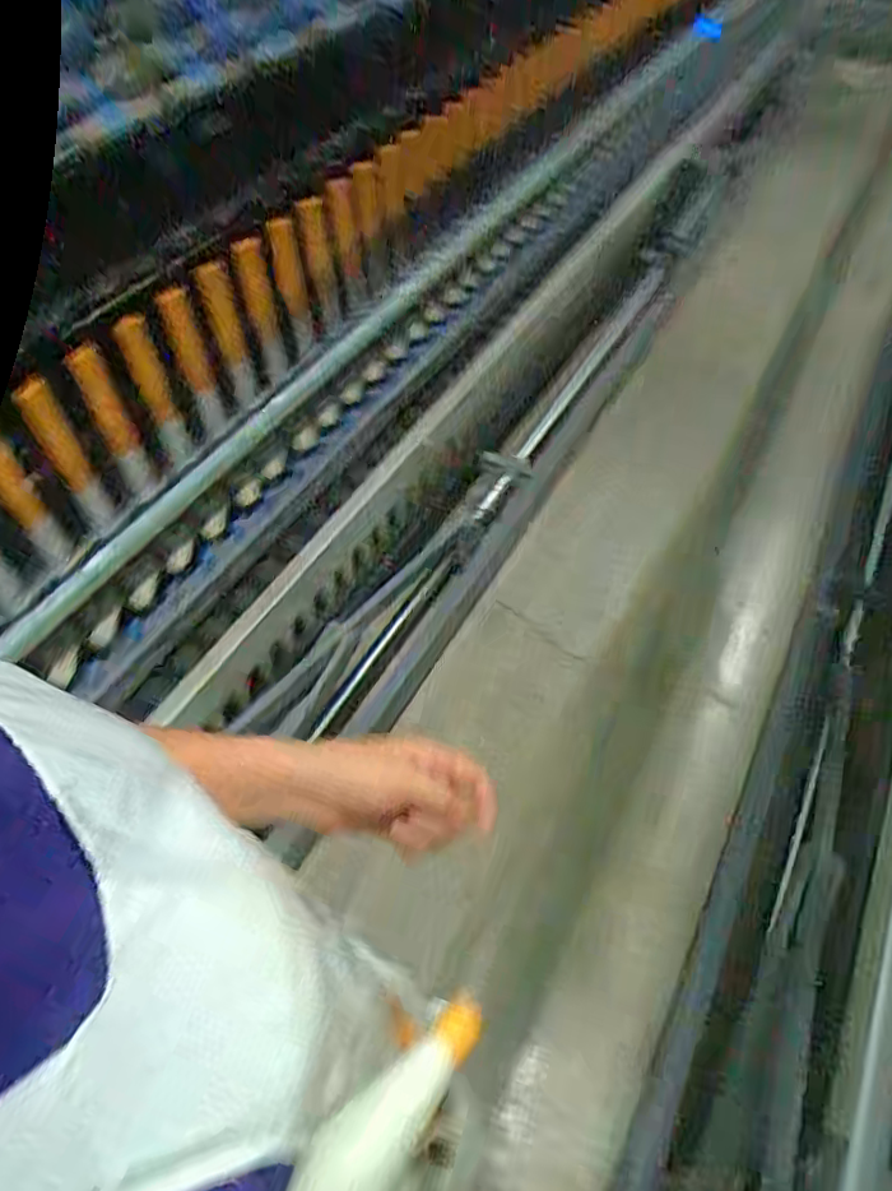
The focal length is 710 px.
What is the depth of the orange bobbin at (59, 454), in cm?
79.2
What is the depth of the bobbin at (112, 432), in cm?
83.3
